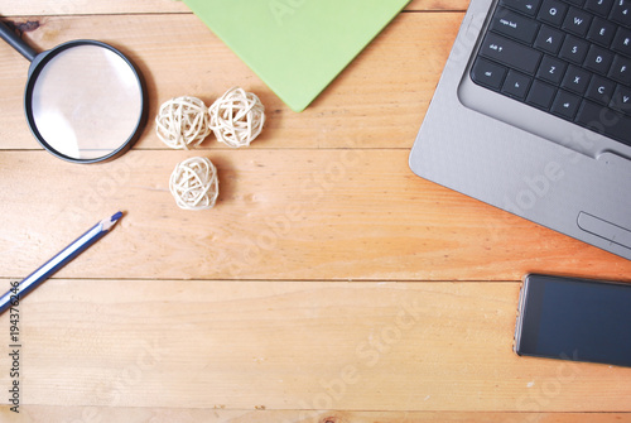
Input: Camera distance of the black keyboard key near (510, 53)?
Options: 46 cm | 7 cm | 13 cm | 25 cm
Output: 46 cm
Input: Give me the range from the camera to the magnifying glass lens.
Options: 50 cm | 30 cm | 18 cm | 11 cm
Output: 50 cm
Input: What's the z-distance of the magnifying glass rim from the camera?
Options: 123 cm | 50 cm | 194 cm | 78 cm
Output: 50 cm
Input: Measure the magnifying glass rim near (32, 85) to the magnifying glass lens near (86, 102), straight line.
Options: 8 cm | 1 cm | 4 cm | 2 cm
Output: 4 cm
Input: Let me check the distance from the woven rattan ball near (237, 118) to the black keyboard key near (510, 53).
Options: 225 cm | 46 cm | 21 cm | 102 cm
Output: 21 cm
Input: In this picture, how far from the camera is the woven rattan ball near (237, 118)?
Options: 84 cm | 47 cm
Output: 47 cm
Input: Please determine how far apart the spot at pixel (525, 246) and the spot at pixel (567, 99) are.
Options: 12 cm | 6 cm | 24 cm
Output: 12 cm
